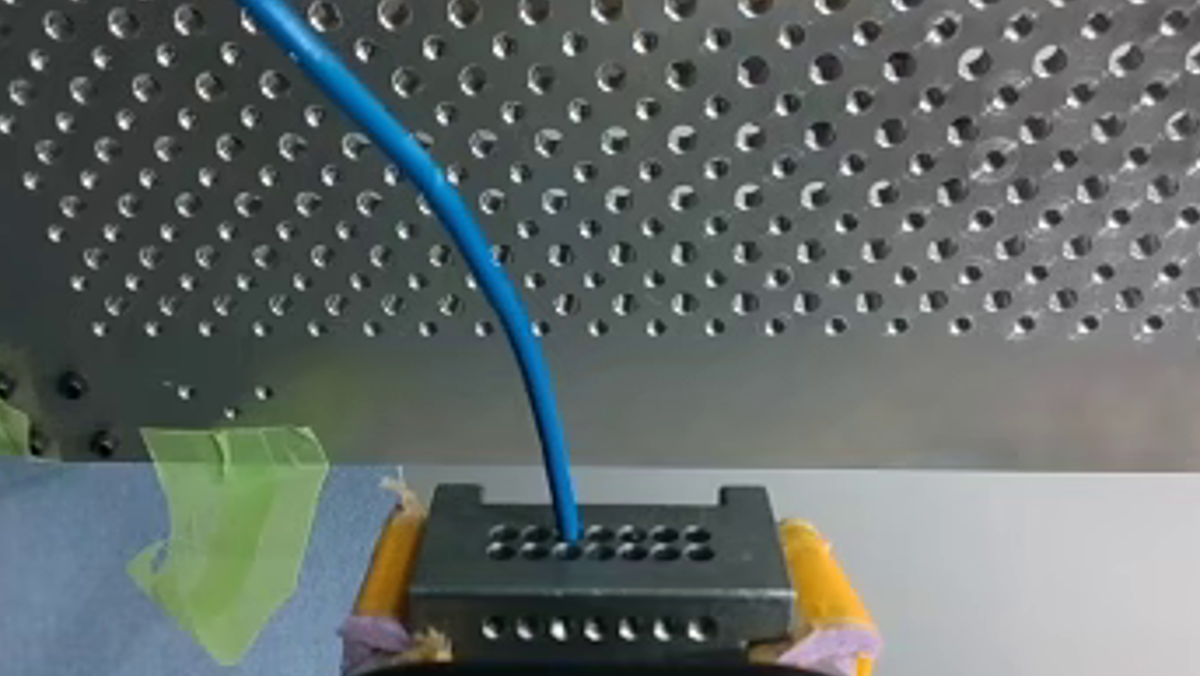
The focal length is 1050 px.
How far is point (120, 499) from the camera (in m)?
0.51
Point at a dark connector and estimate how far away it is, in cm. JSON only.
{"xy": [600, 569], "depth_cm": 11.4}
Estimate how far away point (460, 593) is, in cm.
11.0
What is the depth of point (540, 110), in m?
0.31
